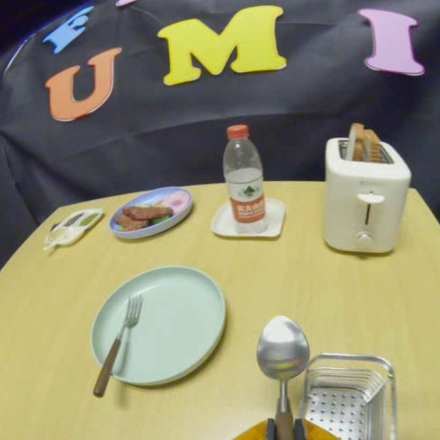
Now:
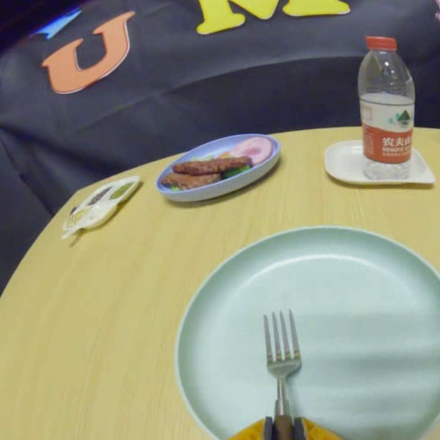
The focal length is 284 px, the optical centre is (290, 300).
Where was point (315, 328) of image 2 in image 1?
[157, 323]
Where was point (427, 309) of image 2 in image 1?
[214, 318]
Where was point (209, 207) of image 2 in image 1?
[137, 244]
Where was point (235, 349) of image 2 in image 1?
[120, 329]
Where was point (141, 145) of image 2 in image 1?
[112, 178]
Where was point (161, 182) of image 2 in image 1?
[113, 219]
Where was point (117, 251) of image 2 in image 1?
[78, 267]
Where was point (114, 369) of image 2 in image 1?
[63, 336]
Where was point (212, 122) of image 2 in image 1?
[164, 167]
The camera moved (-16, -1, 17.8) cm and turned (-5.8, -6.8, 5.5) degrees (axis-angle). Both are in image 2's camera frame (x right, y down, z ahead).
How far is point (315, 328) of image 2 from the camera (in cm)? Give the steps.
Match in image 1: (157, 323)
Lens distortion: too large to triangulate
Depth ≈ 21.4 cm
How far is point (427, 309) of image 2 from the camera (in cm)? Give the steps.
Match in image 1: (214, 318)
Lens distortion: too large to triangulate
Depth ≈ 19.9 cm
